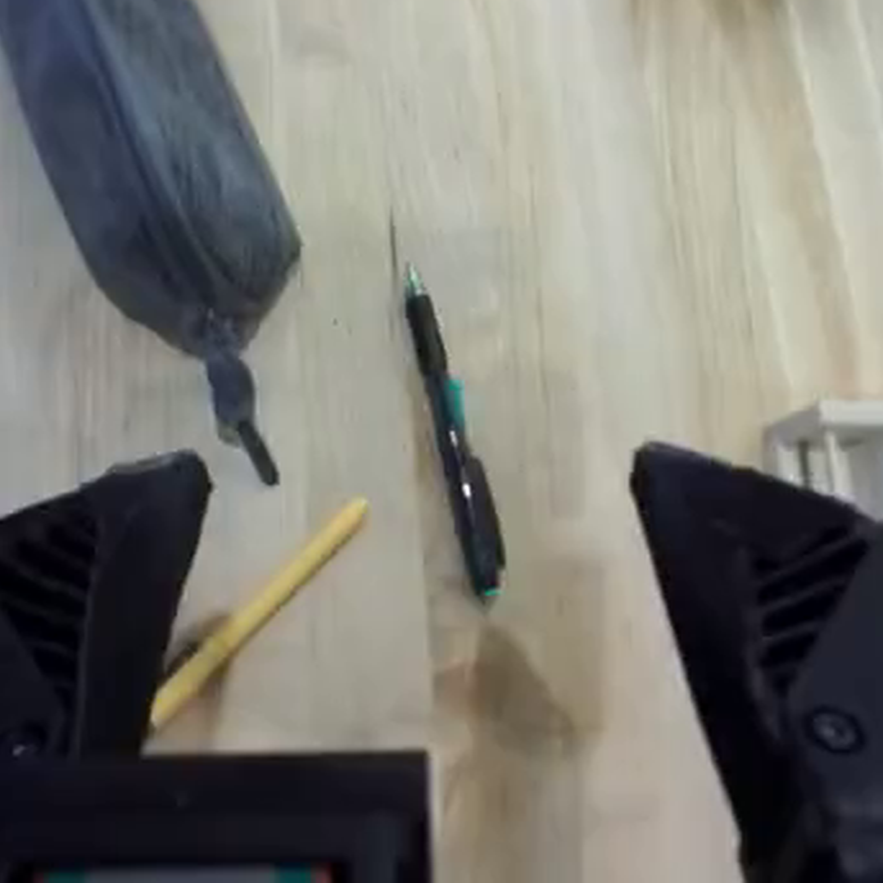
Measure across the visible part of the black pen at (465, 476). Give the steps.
Real size ≈ 13.9 cm
Edges: (419, 276), (493, 593)
Apparent size = √((493 - 419)² + (593 - 276)²) = 326 px
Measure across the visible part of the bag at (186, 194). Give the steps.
Real size ≈ 8.0 cm
Edges: (78, 243), (266, 159)
Apparent size = √((266 - 78)² + (243 - 159)²) = 206 px
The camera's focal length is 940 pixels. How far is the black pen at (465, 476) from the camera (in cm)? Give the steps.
Distance = focal length · real size / apparent size = 940 · 13.9 / 326 = 40.1 cm
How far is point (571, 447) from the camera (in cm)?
40.9
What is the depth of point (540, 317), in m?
0.42
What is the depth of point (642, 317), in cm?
43.5
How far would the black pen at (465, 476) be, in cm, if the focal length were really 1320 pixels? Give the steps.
Distance = focal length · real size / apparent size = 1320 · 13.9 / 326 = 56.3 cm
